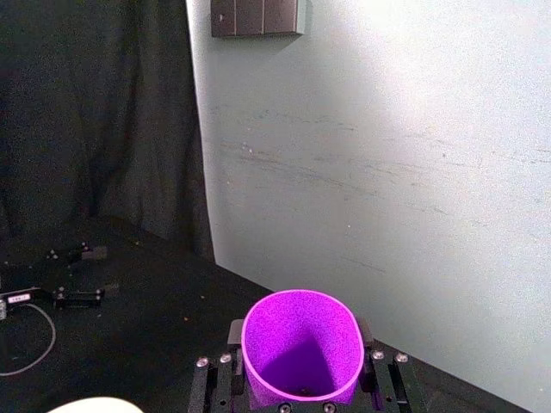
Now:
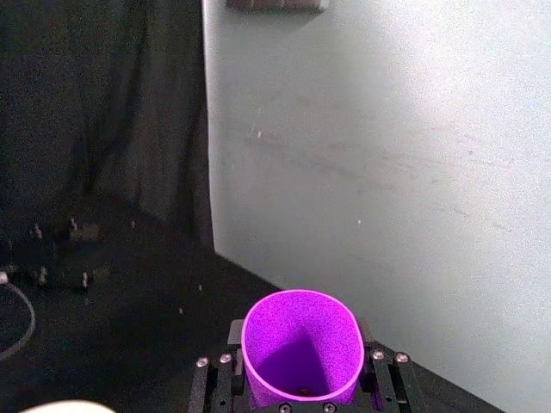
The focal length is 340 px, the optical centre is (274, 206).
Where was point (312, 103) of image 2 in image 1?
[296, 119]
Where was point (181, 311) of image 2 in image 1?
[186, 320]
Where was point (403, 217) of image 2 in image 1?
[389, 219]
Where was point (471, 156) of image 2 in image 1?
[444, 158]
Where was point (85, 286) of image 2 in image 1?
[98, 301]
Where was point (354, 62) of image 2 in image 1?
[331, 79]
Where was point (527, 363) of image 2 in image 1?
[514, 349]
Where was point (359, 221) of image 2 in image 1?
[349, 226]
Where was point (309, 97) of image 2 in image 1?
[293, 114]
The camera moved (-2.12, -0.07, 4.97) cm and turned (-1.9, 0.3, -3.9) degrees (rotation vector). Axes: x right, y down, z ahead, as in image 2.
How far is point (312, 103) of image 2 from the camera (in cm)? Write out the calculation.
Same point in image 1: (296, 119)
Lens distortion: small
Without the rotation = (296, 119) rotated by (1.9, -0.3, 3.9) degrees = (301, 109)
Disparity in x = 301 - 312 = -11 px
Pixels from centre = 301 - 274 = 27 px
Depth = (focal length * move right - pixels from centre * move ahead) / disparity = (340 * (-2.12) - 27 * 4.97) / (-11) = (-720.8 - 134.19) / (-11) = -854.99 / (-11) = 77.7 cm
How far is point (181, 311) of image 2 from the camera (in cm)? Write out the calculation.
Same point in image 1: (186, 320)
Lens distortion: small
Without the rotation = (186, 320) rotated by (1.9, -0.3, 3.9) degrees = (178, 302)
Disparity in y = 302 - 311 = -9 px, too small to triangulate
Depth by eye ≈ 50.7 cm
